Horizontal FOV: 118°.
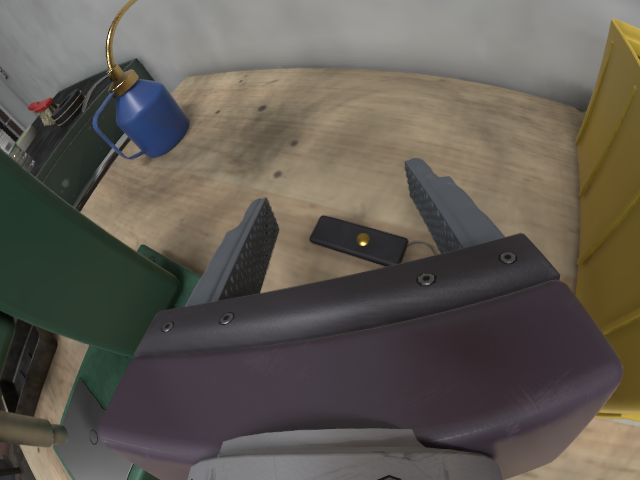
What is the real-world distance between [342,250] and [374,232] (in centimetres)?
2.6

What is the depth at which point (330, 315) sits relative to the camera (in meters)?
0.067

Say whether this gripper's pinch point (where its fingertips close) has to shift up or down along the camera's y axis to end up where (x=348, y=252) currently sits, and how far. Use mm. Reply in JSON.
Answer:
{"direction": "down", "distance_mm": 35}

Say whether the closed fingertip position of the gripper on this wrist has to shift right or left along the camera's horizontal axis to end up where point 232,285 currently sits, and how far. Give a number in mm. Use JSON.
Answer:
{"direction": "left", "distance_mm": 46}

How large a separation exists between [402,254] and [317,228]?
2.58 inches

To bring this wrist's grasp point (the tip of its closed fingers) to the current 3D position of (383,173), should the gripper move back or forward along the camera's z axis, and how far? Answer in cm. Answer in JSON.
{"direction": "forward", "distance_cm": 6.1}

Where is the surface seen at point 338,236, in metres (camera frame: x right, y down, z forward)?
(0.013, -0.002, 0.220)

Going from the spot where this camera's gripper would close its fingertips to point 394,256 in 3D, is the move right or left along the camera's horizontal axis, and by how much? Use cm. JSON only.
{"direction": "right", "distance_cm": 3.8}

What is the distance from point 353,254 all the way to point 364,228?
2.1cm

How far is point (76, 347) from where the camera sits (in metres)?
0.253

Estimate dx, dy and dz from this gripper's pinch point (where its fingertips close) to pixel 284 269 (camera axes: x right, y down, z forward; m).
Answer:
(-0.038, 0.048, 0.045)

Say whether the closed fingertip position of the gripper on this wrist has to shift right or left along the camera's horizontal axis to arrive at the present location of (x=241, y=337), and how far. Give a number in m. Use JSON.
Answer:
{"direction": "left", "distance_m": 0.030}

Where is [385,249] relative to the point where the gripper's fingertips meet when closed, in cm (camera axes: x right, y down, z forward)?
(3.3, 3.3, 2.2)

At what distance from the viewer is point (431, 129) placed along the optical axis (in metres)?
0.254

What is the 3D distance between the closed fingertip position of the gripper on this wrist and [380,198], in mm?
62

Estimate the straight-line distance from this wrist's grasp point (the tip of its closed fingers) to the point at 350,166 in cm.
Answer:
8.3

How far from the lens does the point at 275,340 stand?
65mm

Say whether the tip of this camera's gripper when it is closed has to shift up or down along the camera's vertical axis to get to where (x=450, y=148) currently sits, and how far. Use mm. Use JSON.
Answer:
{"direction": "up", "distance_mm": 51}

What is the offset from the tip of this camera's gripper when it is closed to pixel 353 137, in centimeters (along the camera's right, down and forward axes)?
(1.9, -6.8, 9.0)

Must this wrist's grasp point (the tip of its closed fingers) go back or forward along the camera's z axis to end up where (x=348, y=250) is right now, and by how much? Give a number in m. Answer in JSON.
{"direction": "forward", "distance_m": 0.030}
